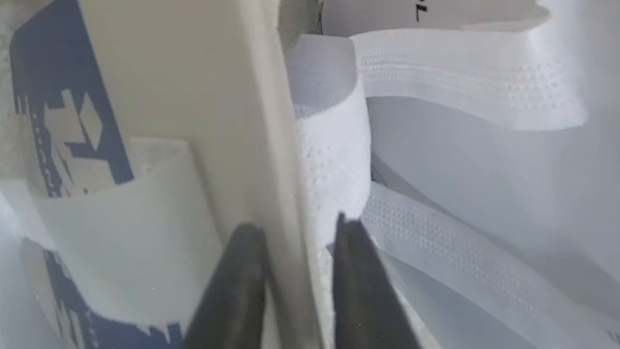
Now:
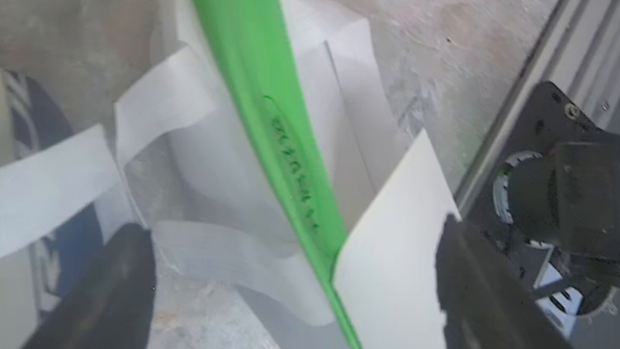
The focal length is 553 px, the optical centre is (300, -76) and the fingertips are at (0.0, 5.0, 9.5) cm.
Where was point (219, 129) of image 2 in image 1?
[541, 143]
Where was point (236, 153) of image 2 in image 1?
[559, 180]
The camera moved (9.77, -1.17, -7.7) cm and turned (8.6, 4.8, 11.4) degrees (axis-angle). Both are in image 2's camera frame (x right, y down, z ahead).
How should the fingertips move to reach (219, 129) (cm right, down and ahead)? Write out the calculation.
Match in image 1: (541, 143)
Lens distortion: small
Without the rotation = (541, 143) rotated by (-8.6, -4.8, -11.4) degrees = (549, 184)
Parallax in x = 549 - 219 = 330 px
Pixels from centre = 549 - 300 = 249 px
Depth = (focal length * move right - pixels from centre * move ahead) / parallax = (553 * 9.77 - 249 * (-7.7)) / 330 = (5402.81 - (-1917.3)) / 330 = 7320.11 / 330 = 22.2 cm
Right of the camera: about -3.3 cm
Down from the camera: about 7.7 cm
Offset = (right, down, depth) - fingertips = (-3.3, 7.7, 22.2) - (0.0, 5.0, 9.5) = (-3.3, 2.7, 12.7) cm
Is that point where the fingertips would close? no
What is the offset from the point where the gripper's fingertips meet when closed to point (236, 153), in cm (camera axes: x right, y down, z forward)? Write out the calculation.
Match in image 1: (559, 180)
Lens distortion: small
Without the rotation = (559, 180) rotated by (-8.6, -4.8, -11.4) degrees = (577, 219)
Parallax in x = 577 - 236 = 341 px
Pixels from centre = 577 - 300 = 277 px
Depth = (focal length * move right - pixels from centre * move ahead) / parallax = (553 * 9.77 - 277 * (-7.7)) / 341 = (5402.81 - (-2132.9)) / 341 = 7535.71 / 341 = 22.1 cm
Right of the camera: about -2.5 cm
Down from the camera: about 8.5 cm
Offset = (right, down, depth) - fingertips = (-2.5, 8.5, 22.1) - (0.0, 5.0, 9.5) = (-2.5, 3.5, 12.6) cm
Is that point where the fingertips would close? no
